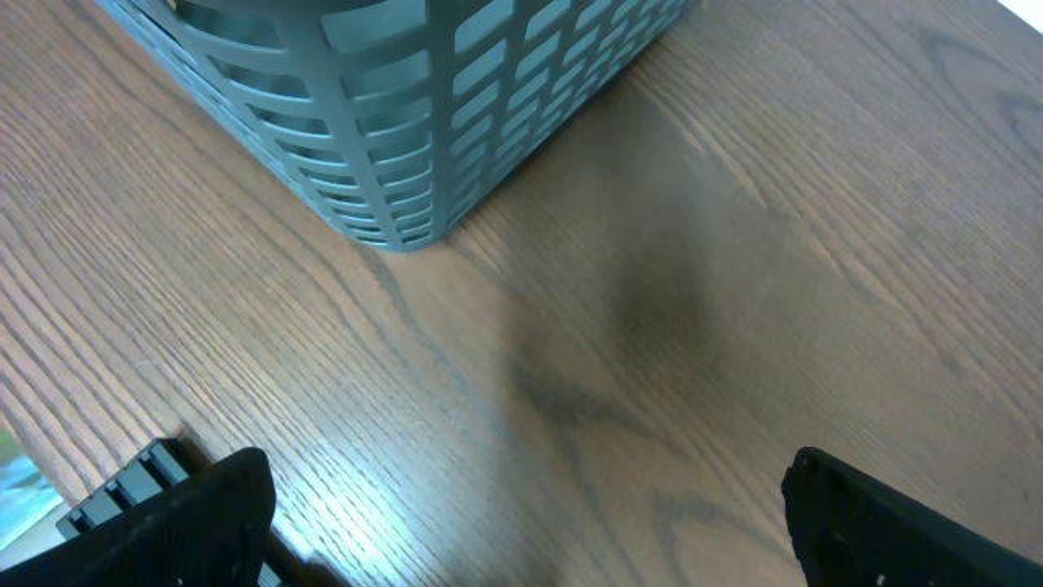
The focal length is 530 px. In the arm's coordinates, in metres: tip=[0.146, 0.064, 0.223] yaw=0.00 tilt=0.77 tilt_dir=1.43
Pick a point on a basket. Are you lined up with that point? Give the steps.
Basket: at (388, 98)
Spot straight below the gripper: (471, 467)
Offset right in the image ≈ -0.037 m
Offset up in the image ≈ 0.107 m
Image right, in the arm's axes = (cos(yaw), sin(yaw)) = (cos(0.00), sin(0.00)) = (1.000, 0.000)
Image up, in the arm's axes = (-sin(yaw), cos(yaw)) = (0.000, 1.000)
Move = offset right * image right + offset up * image up = -0.037 * (1.000, 0.000) + 0.107 * (0.000, 1.000) = (-0.037, 0.107) m
New position = tip + move = (0.146, 0.064) + (-0.037, 0.107) = (0.109, 0.171) m
Distance to move = sqrt((-0.037)^2 + 0.107^2) = 0.113 m
Lined up (within 0.02 m)? 0.113 >= 0.02, so no
